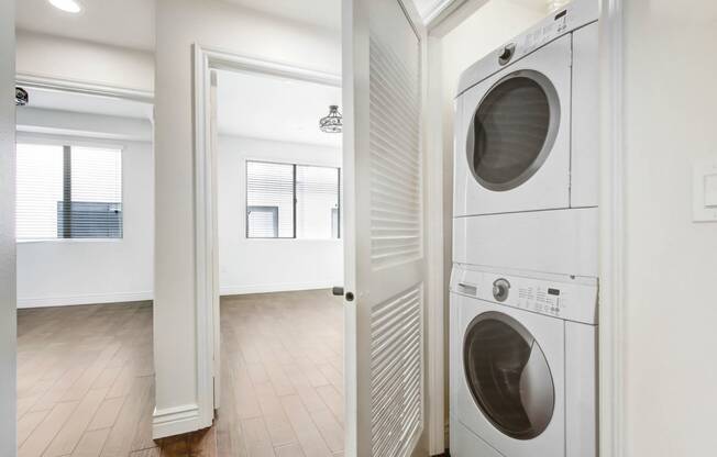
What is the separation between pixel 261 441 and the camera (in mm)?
1699

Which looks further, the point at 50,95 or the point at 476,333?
the point at 50,95

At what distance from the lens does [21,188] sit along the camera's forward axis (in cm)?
438

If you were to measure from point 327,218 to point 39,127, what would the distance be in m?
4.28

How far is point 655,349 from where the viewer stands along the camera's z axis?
794mm

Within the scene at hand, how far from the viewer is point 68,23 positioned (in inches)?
85.0

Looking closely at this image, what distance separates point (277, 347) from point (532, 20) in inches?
130

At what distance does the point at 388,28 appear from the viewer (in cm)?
121

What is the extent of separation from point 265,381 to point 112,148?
4.45 meters

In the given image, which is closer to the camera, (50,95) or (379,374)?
(379,374)

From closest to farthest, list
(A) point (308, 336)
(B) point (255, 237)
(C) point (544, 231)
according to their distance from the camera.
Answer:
(C) point (544, 231), (A) point (308, 336), (B) point (255, 237)

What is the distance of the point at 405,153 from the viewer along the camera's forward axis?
139 centimetres

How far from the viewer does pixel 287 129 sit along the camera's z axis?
16.8 feet

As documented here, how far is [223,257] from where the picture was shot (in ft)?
17.6

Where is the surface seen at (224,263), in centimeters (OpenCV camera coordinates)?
(-226, 58, 537)

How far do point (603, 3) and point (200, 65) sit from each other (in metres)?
1.83

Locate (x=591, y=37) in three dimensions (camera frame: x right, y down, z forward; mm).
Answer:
(664, -545, 909)

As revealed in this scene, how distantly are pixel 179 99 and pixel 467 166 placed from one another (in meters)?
1.58

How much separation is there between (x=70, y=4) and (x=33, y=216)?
3.89 m

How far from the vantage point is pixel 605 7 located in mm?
869

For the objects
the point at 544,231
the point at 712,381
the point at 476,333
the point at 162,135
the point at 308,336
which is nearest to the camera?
the point at 712,381

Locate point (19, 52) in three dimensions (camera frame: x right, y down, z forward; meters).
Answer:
(-2.35, -1.22, 2.20)

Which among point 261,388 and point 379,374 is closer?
point 379,374
